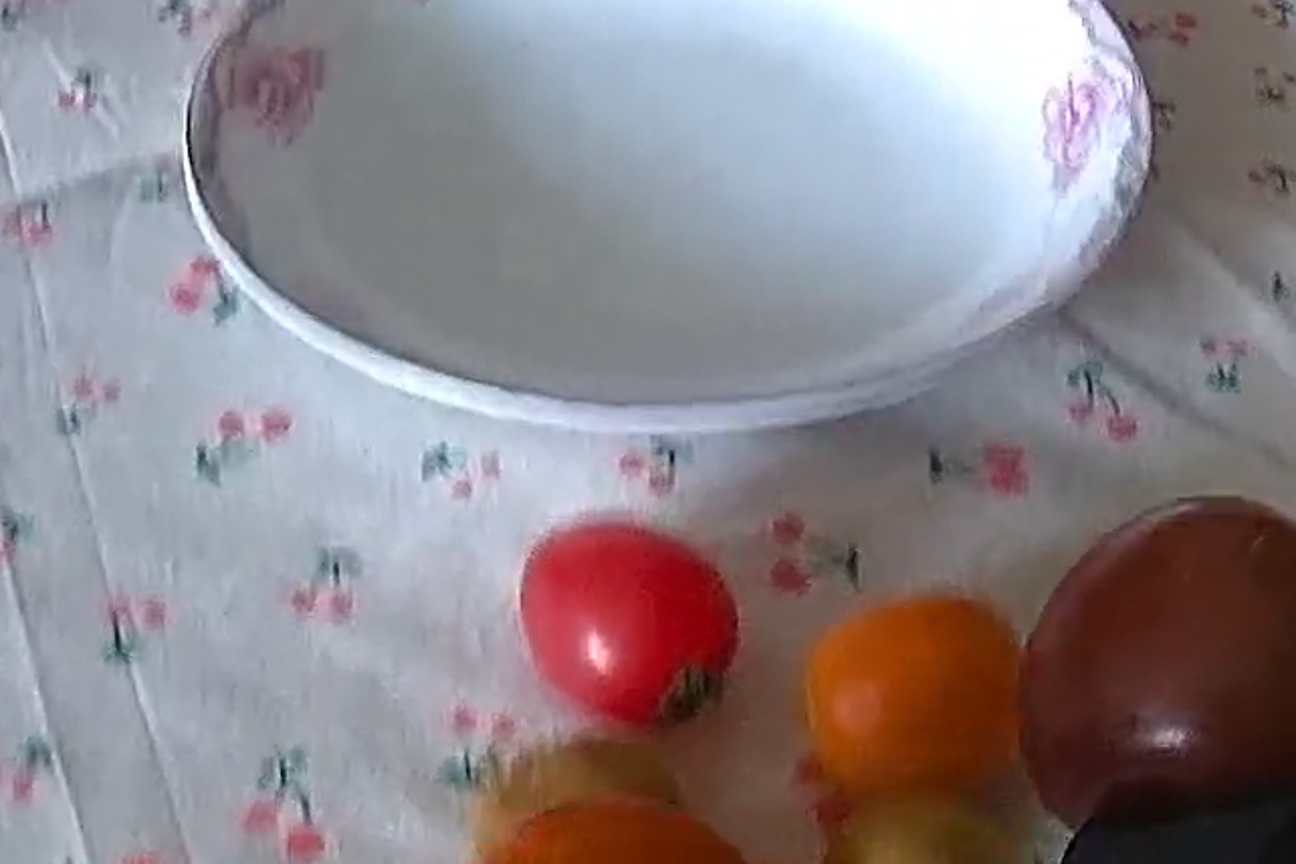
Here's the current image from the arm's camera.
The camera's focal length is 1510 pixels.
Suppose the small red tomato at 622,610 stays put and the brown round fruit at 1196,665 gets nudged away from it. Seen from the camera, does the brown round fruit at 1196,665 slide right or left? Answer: Right.
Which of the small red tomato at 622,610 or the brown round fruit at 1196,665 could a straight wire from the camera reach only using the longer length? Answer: The small red tomato.
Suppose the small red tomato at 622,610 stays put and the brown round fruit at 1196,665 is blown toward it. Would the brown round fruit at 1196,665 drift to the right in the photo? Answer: No.
